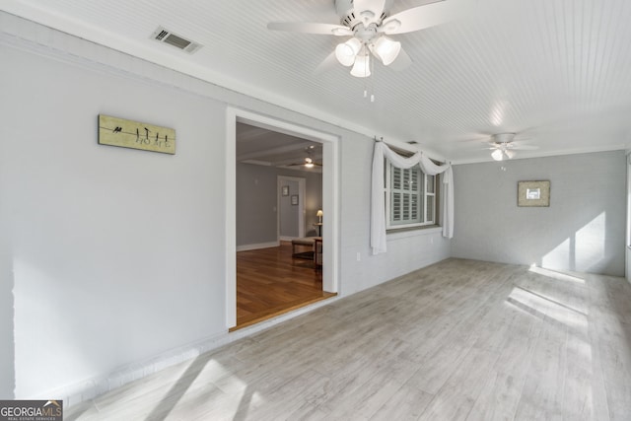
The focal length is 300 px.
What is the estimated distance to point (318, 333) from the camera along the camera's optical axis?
294cm

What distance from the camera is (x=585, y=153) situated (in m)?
5.71

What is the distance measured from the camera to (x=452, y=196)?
6.86 m

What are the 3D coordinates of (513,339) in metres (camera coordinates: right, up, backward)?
(1.88, -1.23, -2.84)

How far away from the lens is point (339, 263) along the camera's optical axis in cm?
403

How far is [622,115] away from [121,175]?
5519 millimetres

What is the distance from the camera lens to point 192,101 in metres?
2.51

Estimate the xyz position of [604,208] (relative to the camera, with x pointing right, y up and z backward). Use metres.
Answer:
(5.37, 0.04, -5.53)

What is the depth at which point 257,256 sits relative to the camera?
6922 millimetres

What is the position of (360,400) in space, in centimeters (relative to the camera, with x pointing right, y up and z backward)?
(29, -123, -193)

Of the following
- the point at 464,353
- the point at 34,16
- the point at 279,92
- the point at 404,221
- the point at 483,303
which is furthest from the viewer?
the point at 404,221

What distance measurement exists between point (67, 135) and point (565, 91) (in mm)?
4256

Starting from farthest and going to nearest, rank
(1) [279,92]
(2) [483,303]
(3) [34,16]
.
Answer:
(2) [483,303], (1) [279,92], (3) [34,16]

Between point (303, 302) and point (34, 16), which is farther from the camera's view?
point (303, 302)

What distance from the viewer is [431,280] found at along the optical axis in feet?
16.7

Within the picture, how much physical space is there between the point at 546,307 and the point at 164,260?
174 inches

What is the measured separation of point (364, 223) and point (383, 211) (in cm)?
36

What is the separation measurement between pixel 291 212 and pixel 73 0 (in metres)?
9.03

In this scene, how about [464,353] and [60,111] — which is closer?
[60,111]

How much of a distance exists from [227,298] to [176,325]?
1.56 feet

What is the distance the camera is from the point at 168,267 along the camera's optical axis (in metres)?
2.36

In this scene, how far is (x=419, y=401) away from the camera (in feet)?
6.31

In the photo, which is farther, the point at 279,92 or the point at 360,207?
the point at 360,207
